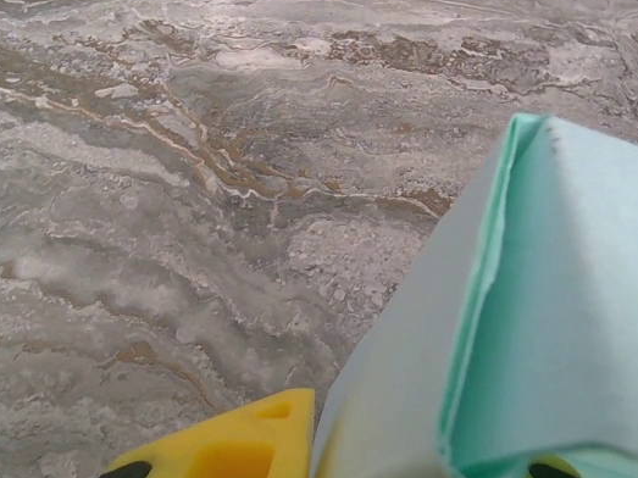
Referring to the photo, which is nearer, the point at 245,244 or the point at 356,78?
the point at 245,244

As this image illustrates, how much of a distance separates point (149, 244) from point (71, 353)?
4.2 cm

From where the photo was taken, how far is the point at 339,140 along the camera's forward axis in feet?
0.660

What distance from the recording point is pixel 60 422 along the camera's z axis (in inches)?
5.19

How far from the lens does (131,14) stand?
22.9 centimetres

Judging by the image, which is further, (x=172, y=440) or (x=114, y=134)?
(x=114, y=134)

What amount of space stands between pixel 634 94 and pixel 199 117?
224mm

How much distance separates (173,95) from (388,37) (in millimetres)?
114

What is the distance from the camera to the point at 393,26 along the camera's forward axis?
0.251 metres

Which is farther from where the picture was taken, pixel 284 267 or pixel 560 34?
pixel 560 34

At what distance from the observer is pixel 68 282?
0.503ft

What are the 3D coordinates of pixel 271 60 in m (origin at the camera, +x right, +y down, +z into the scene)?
(-0.022, -0.084, 0.224)

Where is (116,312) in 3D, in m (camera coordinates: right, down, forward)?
(-0.063, 0.023, 0.150)

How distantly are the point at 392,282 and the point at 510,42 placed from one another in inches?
6.74

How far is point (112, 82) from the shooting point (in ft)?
0.666

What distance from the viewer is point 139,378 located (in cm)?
14.0

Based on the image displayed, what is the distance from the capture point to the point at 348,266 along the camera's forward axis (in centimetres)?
16.9

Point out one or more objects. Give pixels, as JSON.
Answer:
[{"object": "paper box", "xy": [593, 309]}]
